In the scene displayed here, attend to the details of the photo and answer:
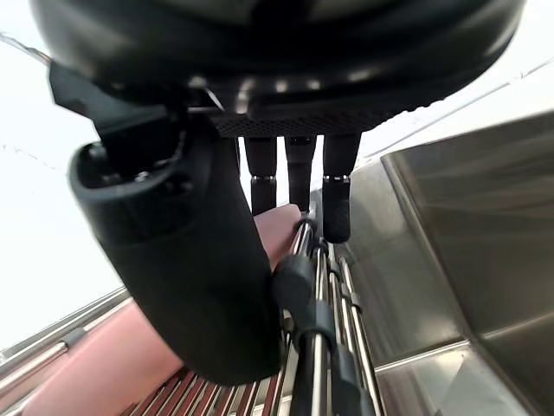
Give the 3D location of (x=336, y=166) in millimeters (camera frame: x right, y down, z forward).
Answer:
(28, -22, 132)

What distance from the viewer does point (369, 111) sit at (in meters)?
0.061

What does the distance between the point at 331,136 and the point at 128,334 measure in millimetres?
104

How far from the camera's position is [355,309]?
0.251 feet

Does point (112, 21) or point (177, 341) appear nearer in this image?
point (112, 21)

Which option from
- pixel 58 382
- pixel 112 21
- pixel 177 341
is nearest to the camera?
pixel 112 21

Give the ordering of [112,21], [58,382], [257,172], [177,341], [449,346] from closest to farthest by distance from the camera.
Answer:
[112,21] → [177,341] → [58,382] → [257,172] → [449,346]

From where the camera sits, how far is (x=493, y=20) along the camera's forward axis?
1.78 inches

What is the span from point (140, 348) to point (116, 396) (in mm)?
18

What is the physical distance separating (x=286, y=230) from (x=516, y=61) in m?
0.399

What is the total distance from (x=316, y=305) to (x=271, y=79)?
0.051 metres

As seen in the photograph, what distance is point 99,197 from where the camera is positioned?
0.140 ft

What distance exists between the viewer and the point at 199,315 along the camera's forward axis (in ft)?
0.187

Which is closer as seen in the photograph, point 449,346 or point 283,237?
point 283,237

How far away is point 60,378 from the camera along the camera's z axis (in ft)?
0.281

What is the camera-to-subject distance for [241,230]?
57 millimetres

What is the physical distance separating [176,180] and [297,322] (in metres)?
0.042

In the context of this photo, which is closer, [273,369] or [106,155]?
[106,155]

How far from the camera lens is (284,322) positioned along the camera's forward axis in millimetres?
71

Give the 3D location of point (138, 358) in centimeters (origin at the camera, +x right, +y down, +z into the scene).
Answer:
(-4.0, 4.2, 7.5)

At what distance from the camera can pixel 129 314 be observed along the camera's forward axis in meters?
0.082

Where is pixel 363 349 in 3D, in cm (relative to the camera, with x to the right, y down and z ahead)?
(2.0, 3.4, 6.4)

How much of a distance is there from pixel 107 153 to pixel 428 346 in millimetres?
339
